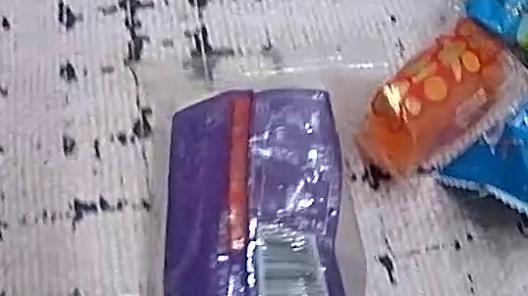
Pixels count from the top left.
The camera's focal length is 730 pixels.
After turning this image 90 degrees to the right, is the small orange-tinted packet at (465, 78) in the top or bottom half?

Bottom

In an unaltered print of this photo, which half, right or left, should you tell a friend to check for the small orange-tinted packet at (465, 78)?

Right

